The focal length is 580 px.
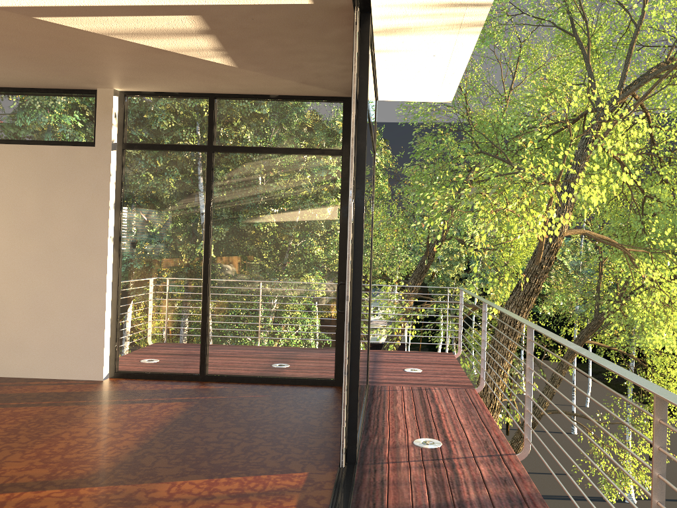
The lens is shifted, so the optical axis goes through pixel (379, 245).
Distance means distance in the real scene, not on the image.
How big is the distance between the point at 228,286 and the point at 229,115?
1.48 metres

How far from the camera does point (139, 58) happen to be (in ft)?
12.2

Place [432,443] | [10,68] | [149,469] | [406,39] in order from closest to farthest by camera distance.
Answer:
[149,469] → [406,39] → [10,68] → [432,443]

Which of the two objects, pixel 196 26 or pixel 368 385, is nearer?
pixel 196 26

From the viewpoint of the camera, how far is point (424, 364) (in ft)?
20.0

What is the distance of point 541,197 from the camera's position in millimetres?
6012

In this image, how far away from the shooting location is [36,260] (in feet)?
16.3

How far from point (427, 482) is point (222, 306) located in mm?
2704

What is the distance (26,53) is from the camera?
3.67 metres

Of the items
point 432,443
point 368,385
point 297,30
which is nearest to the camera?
point 297,30

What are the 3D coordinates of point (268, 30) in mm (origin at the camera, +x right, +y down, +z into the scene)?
(-636, -1231, 3345)

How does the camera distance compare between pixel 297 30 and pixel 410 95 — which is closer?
pixel 297 30

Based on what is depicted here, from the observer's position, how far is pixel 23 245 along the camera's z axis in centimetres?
496

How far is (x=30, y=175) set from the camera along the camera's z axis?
4.97m

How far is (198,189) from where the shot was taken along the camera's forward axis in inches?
199

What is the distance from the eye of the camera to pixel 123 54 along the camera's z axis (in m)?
3.61

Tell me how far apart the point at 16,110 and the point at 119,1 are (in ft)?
9.73

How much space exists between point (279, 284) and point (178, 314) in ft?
3.02

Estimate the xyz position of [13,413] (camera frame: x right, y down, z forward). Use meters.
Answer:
(-2.46, 1.13, 3.92)

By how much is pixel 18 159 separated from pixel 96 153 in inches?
26.2

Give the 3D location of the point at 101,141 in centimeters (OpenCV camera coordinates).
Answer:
(-236, -88, 496)

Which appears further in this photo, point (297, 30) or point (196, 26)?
point (297, 30)

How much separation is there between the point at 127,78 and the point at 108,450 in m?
2.71
